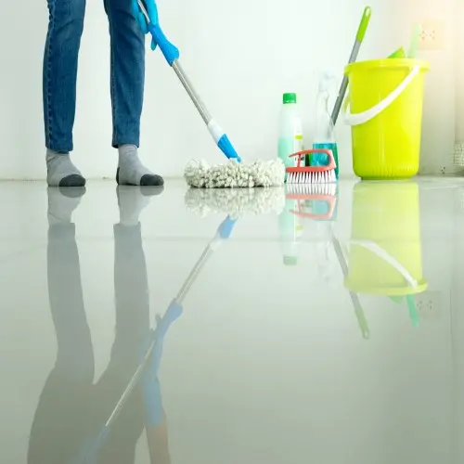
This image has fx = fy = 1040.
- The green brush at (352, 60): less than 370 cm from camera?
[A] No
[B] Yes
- B
